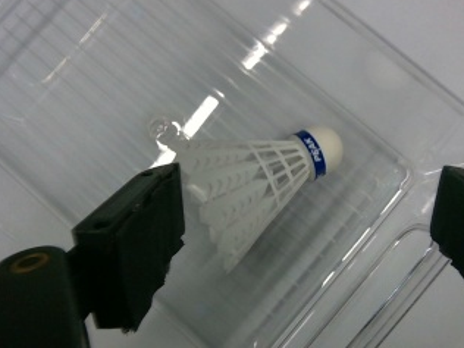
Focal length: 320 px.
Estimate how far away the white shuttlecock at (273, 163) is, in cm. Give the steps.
Actual size ≈ 7.4 cm
Edge pixels: (200, 201), (335, 132)
Size in the image = √((335 - 200)² + (201 - 132)²) = 152 px
Depth = focal length · actual size / size in the image = 320 · 7.4 / 152 = 15.6 cm
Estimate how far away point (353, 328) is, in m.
0.176
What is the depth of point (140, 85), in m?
0.184
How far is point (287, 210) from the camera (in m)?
0.179
